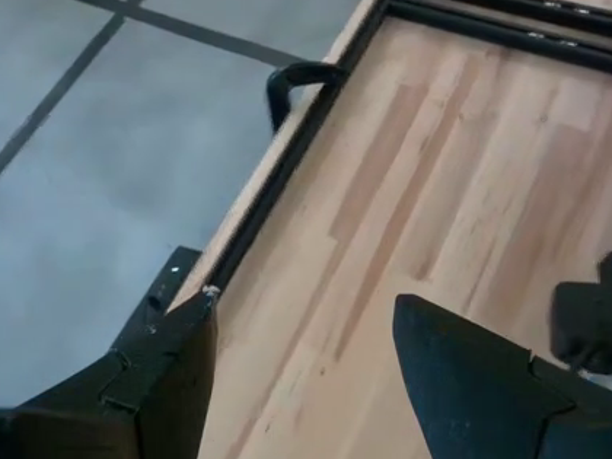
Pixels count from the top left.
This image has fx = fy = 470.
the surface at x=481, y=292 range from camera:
19.3 inches
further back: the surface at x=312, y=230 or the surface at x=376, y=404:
the surface at x=312, y=230
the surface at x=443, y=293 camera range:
19.4 inches
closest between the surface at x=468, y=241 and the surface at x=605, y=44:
the surface at x=468, y=241
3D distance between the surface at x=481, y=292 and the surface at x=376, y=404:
6.1 inches
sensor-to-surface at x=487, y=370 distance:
2.8 inches
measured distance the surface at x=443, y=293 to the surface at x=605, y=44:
14.7 inches
